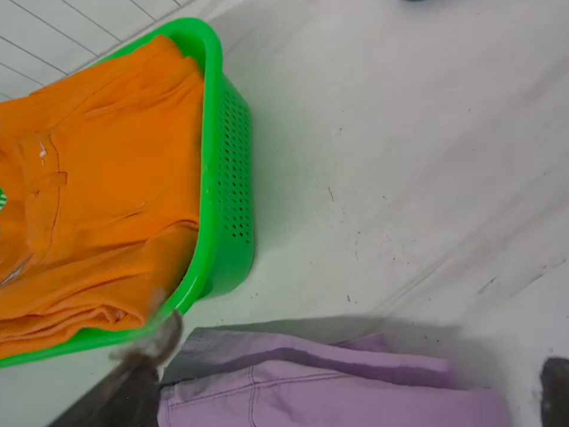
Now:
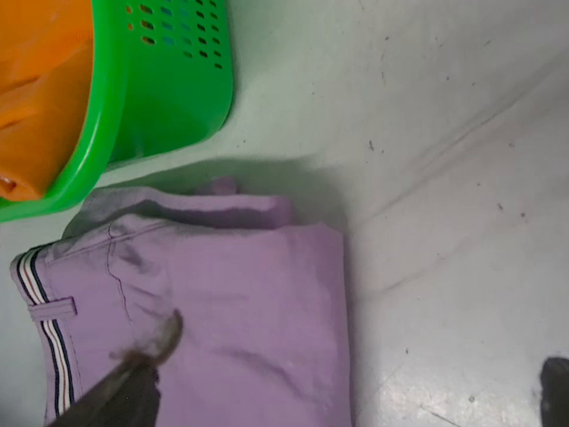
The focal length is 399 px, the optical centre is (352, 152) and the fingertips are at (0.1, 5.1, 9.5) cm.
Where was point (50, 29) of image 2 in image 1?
[138, 213]
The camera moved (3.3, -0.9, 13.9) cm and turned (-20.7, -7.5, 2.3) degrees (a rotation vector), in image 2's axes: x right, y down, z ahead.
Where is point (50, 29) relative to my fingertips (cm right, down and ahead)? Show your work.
In image 1: (138, 213)
Lens distortion: small
Corrected for the turn = (138, 213) rotated by (20.7, 7.5, -2.3) degrees = (200, 75)
Parallax in x = 200 - 50 = 150 px
Pixels from centre = 200 - 352 = -152 px
Depth = (focal length × move right - pixels from centre × move ahead) / parallax = (399 × 3.3 - (-152) × 13.9) / 150 = (1316.7 - (-2112.8)) / 150 = 3429.5 / 150 = 22.9 cm
Right of the camera ≈ -17.4 cm
Down from the camera ≈ -6.6 cm
From the fingertips = (right, down, depth) - fingertips = (-17.4, -6.6, 22.9) - (0.1, 5.1, 9.5) = (-17.5, -11.7, 13.4) cm
If I closed now, would that point be between the fingertips? no
